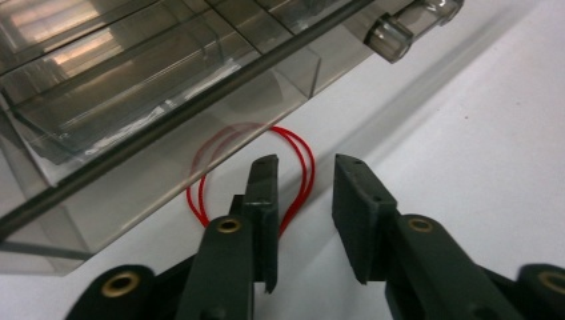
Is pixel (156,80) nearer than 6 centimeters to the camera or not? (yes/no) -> no
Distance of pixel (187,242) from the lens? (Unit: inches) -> 4.5 inches
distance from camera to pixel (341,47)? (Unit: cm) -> 7.9 centimeters
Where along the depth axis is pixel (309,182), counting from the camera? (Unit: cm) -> 12.1 centimeters
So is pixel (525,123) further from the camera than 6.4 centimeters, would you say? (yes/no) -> yes
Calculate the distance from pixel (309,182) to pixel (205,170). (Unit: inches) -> 2.1 inches
